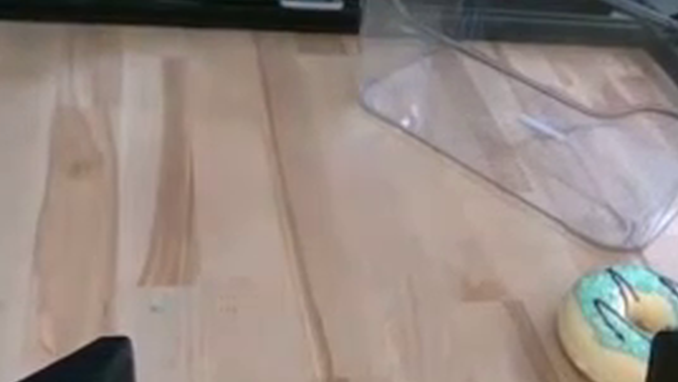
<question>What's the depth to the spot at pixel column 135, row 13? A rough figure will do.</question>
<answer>64 centimetres</answer>
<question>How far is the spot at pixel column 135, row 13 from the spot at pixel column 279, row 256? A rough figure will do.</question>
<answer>27 centimetres</answer>
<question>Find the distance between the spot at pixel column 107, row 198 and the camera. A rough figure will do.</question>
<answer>48 centimetres</answer>
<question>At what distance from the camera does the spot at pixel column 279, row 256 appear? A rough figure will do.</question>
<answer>46 centimetres</answer>
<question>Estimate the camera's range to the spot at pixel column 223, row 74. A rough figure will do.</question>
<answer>60 centimetres</answer>
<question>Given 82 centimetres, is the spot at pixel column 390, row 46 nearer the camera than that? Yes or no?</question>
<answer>yes</answer>
